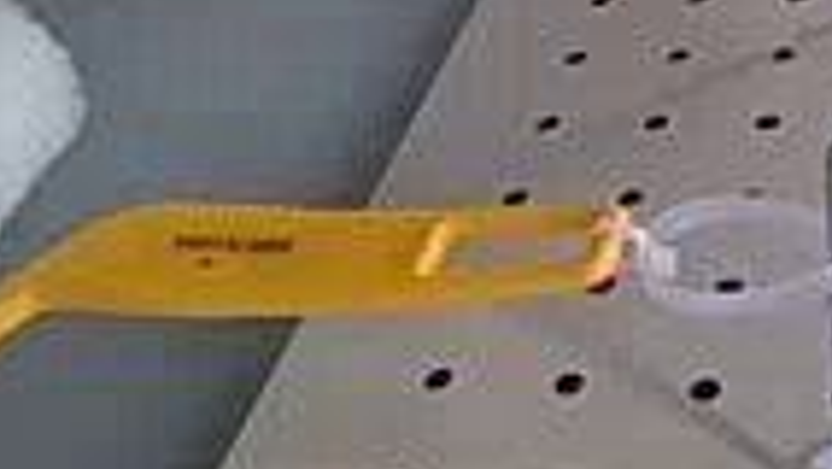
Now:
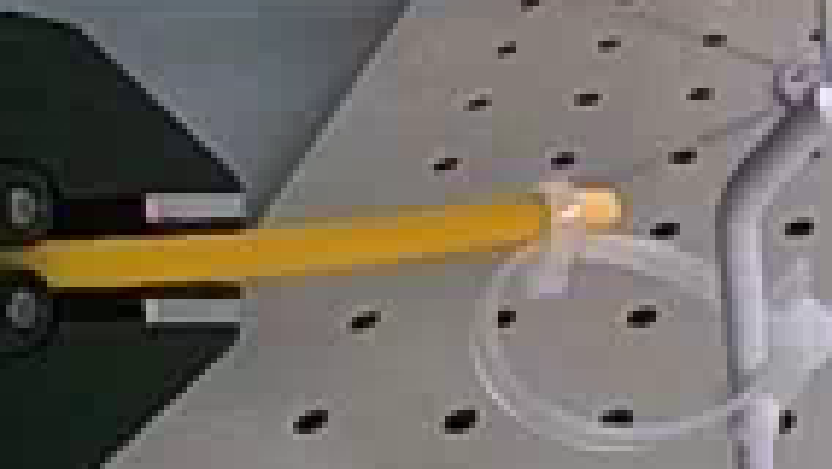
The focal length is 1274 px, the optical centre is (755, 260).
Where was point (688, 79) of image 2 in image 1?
out of view
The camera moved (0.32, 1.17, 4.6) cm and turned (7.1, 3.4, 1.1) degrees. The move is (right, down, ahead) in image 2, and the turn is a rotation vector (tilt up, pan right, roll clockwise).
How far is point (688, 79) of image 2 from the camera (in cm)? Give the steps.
Match in image 1: out of view, so can't triangulate
Estimated depth: about 32.5 cm
